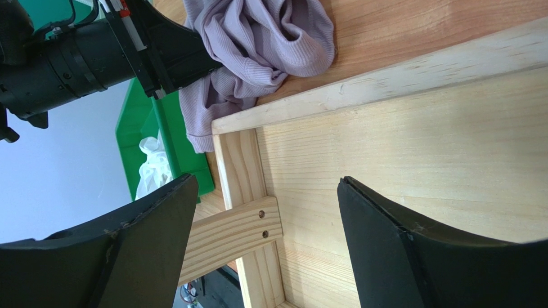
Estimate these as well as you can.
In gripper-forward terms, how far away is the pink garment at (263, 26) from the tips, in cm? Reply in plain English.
For the fingertips to be even with the pink garment at (263, 26), the arm must advance 14.6 centimeters.
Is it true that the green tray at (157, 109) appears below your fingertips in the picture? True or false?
False.
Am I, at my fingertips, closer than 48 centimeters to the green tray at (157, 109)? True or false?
true
